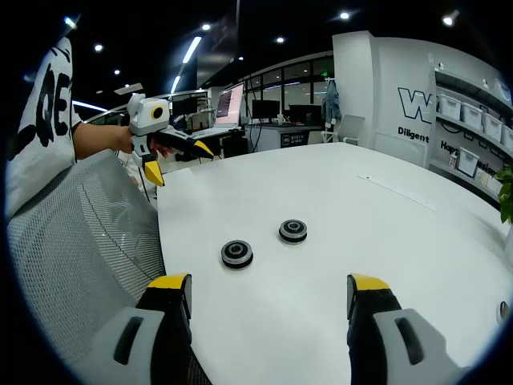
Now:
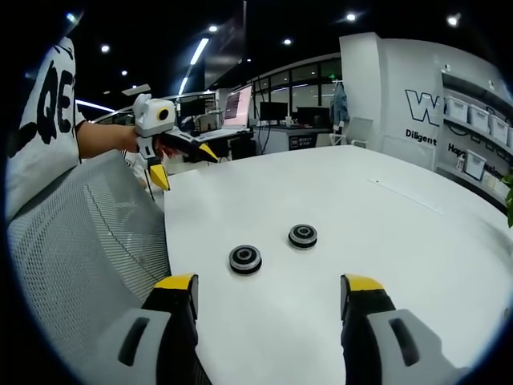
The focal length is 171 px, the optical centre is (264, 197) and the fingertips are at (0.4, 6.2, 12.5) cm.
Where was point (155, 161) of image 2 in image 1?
[149, 158]
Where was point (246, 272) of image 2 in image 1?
[237, 266]
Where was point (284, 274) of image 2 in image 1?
[275, 268]
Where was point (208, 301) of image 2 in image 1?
[201, 296]
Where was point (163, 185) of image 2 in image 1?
[158, 181]
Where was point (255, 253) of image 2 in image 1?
[246, 248]
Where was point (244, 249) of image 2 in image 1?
[235, 243]
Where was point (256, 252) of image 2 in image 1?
[248, 246]
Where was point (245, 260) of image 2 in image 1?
[237, 254]
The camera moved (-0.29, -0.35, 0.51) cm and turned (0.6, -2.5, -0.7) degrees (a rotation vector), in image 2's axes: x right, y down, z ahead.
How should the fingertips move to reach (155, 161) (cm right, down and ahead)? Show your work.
In image 1: (149, 158)
Lens distortion: too large to triangulate
Depth by eye ≈ 24.1 cm
Right of the camera ≈ -18.4 cm
Down from the camera ≈ -6.0 cm
Offset = (right, down, depth) - fingertips = (-18.4, -6.0, 24.1) - (0.4, 6.2, 12.5) = (-18.8, -12.2, 11.6) cm
If I closed now, would that point be between the fingertips? no
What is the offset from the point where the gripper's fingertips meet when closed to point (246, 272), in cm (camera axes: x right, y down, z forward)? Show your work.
In image 1: (237, 266)
Lens distortion: small
With the camera's turn undone = (237, 266) rotated by (-0.6, 2.5, 0.7) degrees = (244, 267)
Disparity in y = 267 - 272 = -5 px, too small to triangulate
Depth by eye ≈ 19.8 cm
Right of the camera ≈ -2.2 cm
Down from the camera ≈ 9.4 cm
Offset = (right, down, depth) - fingertips = (-2.2, 9.4, 19.8) - (0.4, 6.2, 12.5) = (-2.6, 3.2, 7.3) cm
If I closed now, would that point be between the fingertips? no
